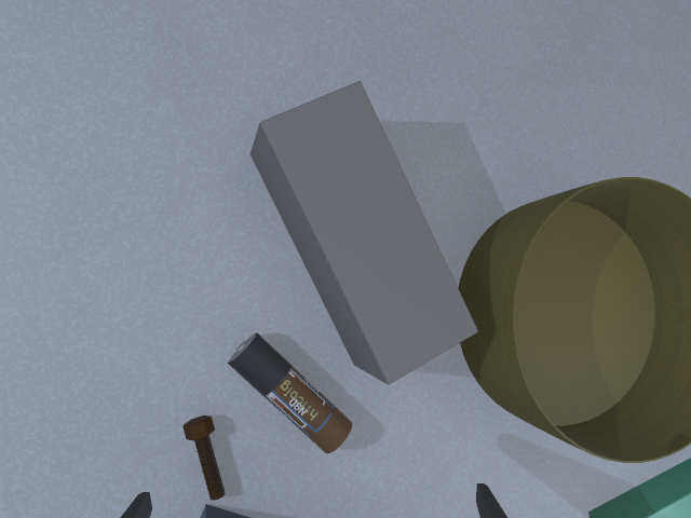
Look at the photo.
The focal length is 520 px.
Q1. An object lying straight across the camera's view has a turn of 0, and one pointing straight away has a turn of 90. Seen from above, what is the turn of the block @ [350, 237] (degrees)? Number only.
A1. 63

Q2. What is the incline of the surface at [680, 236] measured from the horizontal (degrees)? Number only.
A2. 89

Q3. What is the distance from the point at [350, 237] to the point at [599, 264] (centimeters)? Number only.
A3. 18.5

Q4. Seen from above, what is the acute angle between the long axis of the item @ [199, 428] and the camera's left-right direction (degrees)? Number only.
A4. 75

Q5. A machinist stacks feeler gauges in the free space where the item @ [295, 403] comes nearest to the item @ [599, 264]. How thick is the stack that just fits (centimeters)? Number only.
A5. 7.7

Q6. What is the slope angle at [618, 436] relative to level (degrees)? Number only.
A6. 88

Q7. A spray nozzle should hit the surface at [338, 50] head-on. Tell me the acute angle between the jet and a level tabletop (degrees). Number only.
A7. 90

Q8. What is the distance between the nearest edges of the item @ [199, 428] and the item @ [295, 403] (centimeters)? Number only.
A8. 2.5

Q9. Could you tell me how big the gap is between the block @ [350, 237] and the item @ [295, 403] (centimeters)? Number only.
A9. 2.3

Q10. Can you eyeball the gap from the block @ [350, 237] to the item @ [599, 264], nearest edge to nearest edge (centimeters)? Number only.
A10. 1.6

